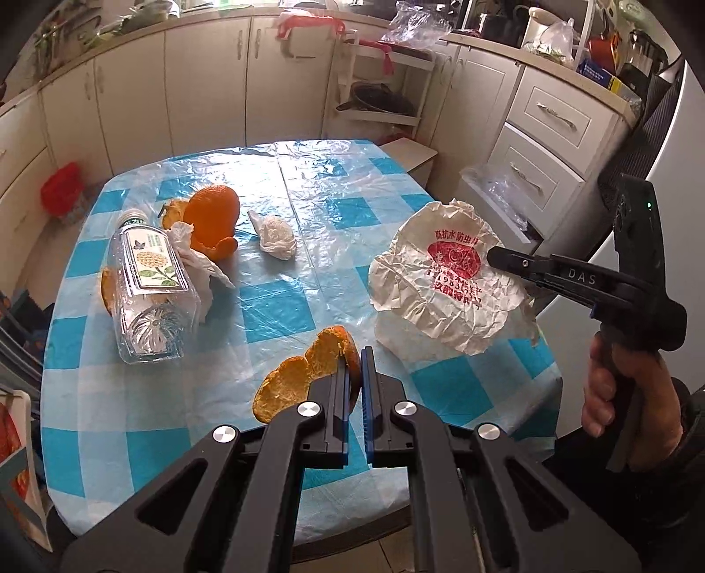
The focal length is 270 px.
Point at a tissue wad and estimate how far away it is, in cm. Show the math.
Position in the image: (276, 236)
Edge pixels: (258, 238), (291, 226)
Apparent span = √((291 − 258)² + (238 − 226)²) = 35 px
Actual span ≈ 3.5 cm
Depth = focal length × actual span ÷ apparent span = 270 × 3.5 ÷ 35 = 27.0 cm
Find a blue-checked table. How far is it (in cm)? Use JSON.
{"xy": [281, 309], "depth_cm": 21.7}
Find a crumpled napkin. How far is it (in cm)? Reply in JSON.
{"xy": [199, 261], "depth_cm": 17.9}
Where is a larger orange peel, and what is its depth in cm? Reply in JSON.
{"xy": [211, 220], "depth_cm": 21.5}
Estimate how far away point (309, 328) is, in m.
0.210
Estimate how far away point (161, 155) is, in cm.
95.1
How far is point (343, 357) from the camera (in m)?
0.108
